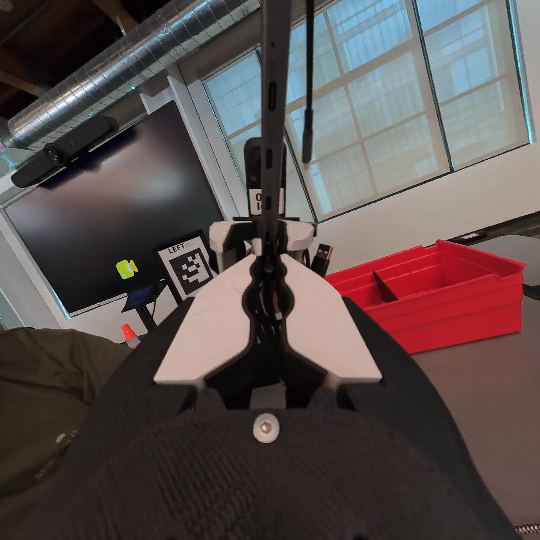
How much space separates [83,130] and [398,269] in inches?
74.56

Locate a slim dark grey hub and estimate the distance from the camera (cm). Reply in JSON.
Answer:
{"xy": [270, 122], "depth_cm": 8.5}

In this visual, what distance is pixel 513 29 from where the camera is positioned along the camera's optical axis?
212.5 cm

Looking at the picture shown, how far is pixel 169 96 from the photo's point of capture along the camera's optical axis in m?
2.457

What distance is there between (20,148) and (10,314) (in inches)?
99.08

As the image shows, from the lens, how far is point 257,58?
8.285 feet

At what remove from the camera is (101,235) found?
1.666 metres

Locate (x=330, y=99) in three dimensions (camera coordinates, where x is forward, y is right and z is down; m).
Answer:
(2.531, 0.680, -1.906)

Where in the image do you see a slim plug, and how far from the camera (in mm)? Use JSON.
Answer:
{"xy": [306, 137], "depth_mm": 571}

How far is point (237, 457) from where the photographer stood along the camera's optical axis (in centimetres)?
4.6

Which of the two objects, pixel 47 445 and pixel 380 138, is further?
pixel 380 138

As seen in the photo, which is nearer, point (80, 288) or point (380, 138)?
point (80, 288)

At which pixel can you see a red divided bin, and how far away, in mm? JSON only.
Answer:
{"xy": [438, 292], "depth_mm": 309}

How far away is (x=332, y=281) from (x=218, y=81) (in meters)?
3.150

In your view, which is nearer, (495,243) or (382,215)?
(495,243)

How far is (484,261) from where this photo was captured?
0.356 meters

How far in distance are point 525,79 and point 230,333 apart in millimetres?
3723

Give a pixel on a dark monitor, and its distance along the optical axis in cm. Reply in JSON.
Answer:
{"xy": [102, 219], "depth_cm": 163.0}

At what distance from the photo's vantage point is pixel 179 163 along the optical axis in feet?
4.700

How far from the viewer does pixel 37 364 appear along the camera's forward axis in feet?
1.062

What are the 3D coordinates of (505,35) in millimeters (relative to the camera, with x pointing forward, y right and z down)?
(2174, 2261, -2247)
